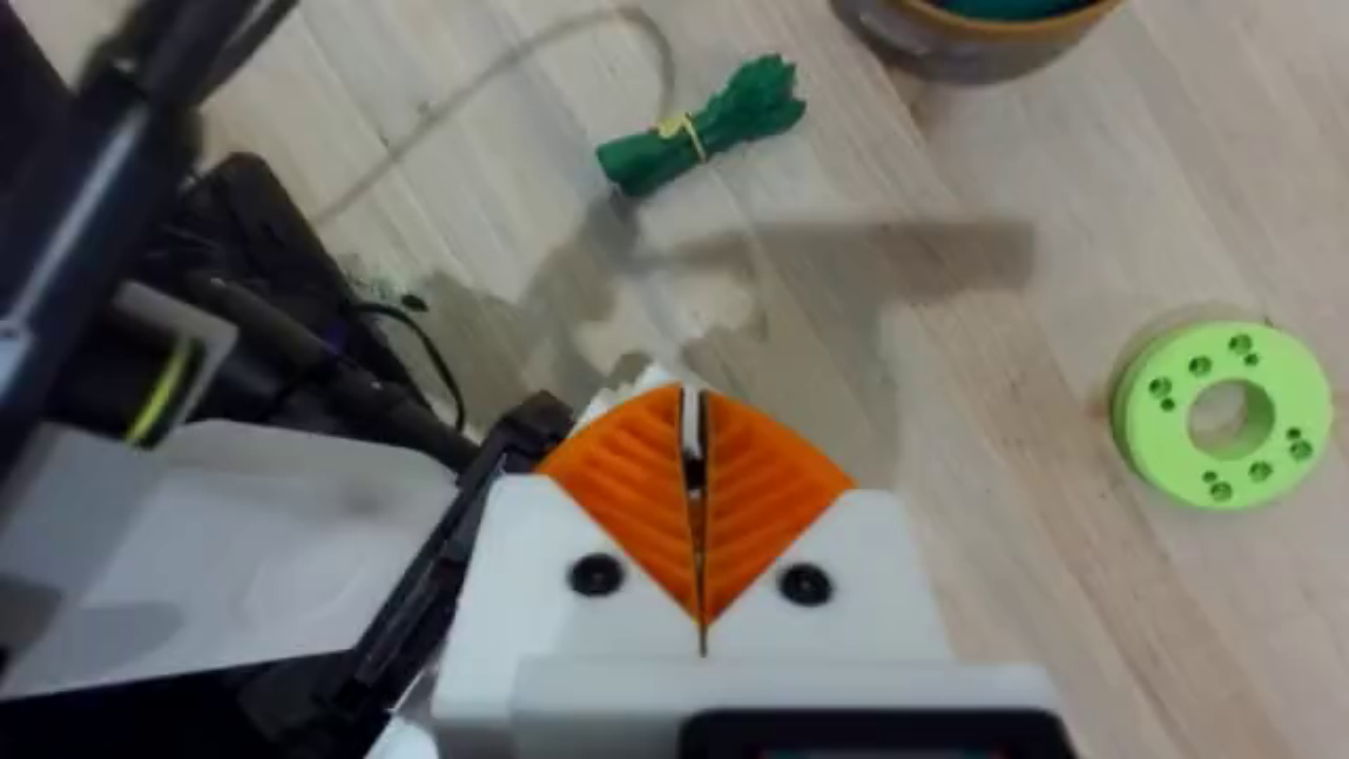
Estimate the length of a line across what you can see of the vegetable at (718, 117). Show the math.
True span ≈ 9.7 cm
Opposite edges: (604, 171), (795, 82)
Apparent span = sqrt((795 - 604)^2 + (171 - 82)^2) = 211 px
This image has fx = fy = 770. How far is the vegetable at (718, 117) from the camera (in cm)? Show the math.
Depth = focal length * true span / apparent span = 770 * 9.7 / 211 = 35.4 cm
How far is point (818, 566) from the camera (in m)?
0.12
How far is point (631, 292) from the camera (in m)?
0.39
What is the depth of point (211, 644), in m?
0.17
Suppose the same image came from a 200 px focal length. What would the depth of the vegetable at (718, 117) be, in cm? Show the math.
Depth = focal length * true span / apparent span = 200 * 9.7 / 211 = 9.2 cm
